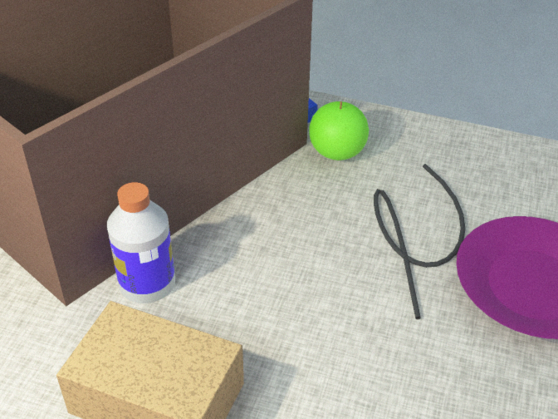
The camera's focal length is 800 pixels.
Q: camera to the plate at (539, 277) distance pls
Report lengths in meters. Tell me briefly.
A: Close to 0.885 metres.
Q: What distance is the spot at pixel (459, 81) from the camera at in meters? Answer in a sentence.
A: I'd estimate 2.686 metres.
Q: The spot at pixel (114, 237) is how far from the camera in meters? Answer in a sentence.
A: It's 0.801 metres away.
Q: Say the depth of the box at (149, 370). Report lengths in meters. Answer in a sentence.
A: The camera is 0.722 metres from the box at (149, 370).
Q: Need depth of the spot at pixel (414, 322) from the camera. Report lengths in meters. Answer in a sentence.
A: Its depth is about 0.844 metres.
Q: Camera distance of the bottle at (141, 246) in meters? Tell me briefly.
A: Maybe 0.800 metres.
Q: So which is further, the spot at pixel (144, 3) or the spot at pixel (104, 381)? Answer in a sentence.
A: The spot at pixel (144, 3) is the more distant one.
